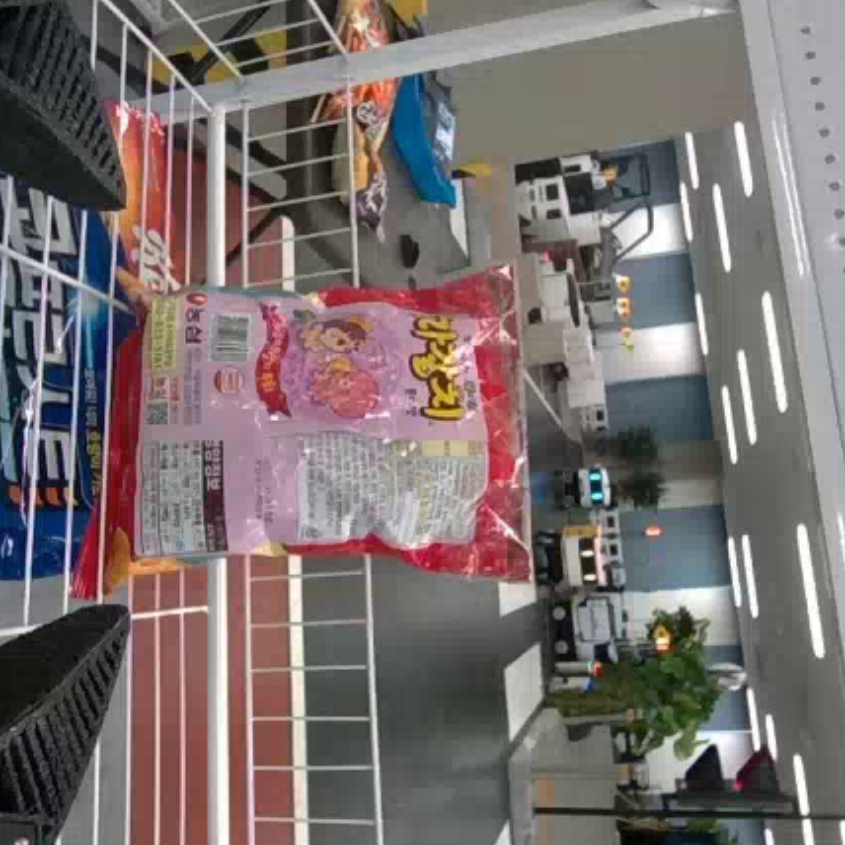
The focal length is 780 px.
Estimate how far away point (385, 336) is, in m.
0.41
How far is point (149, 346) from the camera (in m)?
0.38
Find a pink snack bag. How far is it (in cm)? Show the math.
Location: (332, 427)
Edge pixels: (135, 425), (522, 425)
Span in pixels = 522 - 135 = 387 px
True span ≈ 19.7 cm
Depth = focal length · true span / span in pixels = 780 · 19.7 / 387 = 39.7 cm
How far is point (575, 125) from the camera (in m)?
2.38
